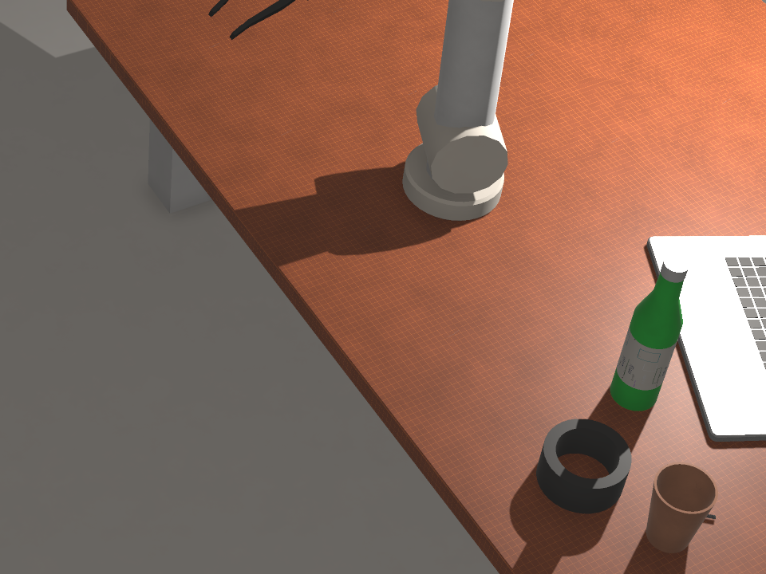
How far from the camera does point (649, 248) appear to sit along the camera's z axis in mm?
2398

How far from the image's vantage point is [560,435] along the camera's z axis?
6.877 ft

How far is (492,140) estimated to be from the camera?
231.9cm

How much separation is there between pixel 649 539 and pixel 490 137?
57.7 centimetres

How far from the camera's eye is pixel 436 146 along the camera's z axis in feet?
7.629

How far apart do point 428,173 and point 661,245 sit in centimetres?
32.9

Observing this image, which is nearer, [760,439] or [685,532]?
[685,532]

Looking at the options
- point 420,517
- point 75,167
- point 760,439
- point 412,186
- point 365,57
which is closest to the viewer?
point 760,439

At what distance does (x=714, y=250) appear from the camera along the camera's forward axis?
2.405m

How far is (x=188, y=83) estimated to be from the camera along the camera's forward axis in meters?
2.541

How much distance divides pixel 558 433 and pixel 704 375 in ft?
0.829

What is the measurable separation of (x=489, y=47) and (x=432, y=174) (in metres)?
0.204

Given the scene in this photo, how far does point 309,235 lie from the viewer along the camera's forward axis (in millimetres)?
2352

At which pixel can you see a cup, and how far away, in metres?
[679, 505], 2.070 metres

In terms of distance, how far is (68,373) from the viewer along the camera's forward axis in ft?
10.724

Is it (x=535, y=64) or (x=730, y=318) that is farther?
(x=535, y=64)

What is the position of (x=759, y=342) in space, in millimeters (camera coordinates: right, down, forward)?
(486, 72, 2292)

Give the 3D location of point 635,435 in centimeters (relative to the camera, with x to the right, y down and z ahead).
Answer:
(30.9, 18.2, 217.3)
